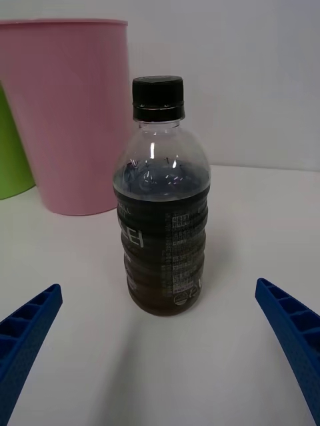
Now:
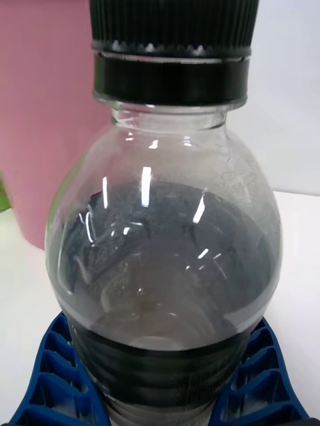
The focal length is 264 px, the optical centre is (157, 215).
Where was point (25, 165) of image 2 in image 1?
[47, 143]
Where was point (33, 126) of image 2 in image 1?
[53, 112]
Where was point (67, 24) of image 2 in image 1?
[76, 38]
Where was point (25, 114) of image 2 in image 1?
[47, 104]
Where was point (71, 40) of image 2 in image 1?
[80, 49]
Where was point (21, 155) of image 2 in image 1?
[44, 135]
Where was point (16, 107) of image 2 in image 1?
[41, 98]
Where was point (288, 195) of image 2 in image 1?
[263, 170]
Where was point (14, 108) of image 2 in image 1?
[40, 99]
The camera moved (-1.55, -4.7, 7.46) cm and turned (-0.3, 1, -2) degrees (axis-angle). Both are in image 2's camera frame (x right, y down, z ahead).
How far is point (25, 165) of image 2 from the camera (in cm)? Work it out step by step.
Match in image 1: (47, 143)
Lens distortion: small
Corrected for the turn = (47, 143) rotated by (0.3, -1, 2) degrees = (44, 137)
Shift in y = 137 - 165 = -28 px
Pixels from centre = 137 - 215 = -78 px
Depth = (focal length * move down - pixels from centre * move ahead) / shift = (264 * (-4.7) - (-78) * 7.46) / (-28) = (-1240.8 - (-581.88)) / (-28) = -658.92 / (-28) = 23.5 cm
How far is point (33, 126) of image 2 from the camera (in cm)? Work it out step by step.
Match in image 1: (53, 112)
Lens distortion: small
Corrected for the turn = (53, 112) rotated by (0.3, -1, 2) degrees = (51, 106)
Shift in y = 106 - 126 = -20 px
Pixels from centre = 106 - 215 = -109 px
Depth = (focal length * move down - pixels from centre * move ahead) / shift = (264 * (-4.7) - (-109) * 7.46) / (-20) = (-1240.8 - (-813.14)) / (-20) = -427.66 / (-20) = 21.4 cm
